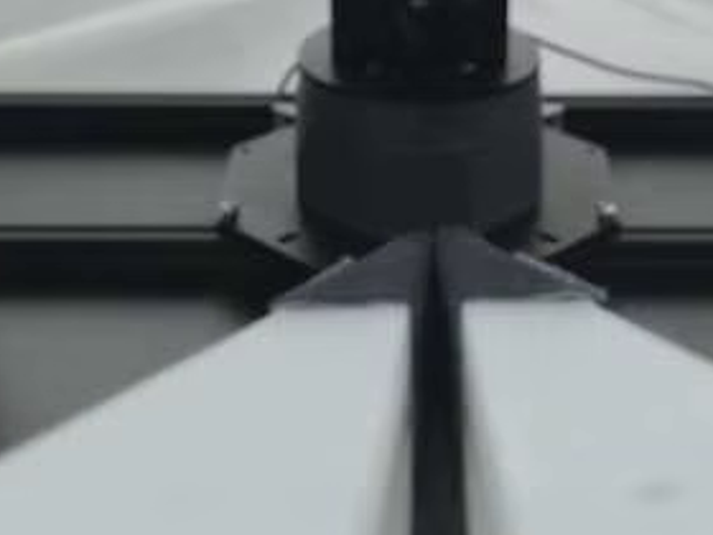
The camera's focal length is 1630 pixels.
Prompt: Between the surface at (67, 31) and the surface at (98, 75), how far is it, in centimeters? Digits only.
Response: 3.9

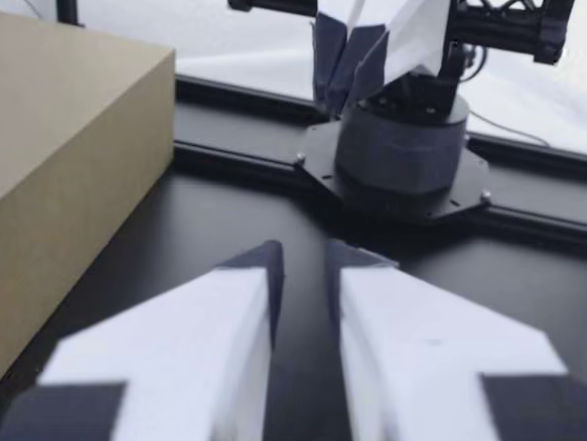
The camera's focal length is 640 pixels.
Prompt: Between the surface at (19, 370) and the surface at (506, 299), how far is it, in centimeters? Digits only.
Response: 37.3

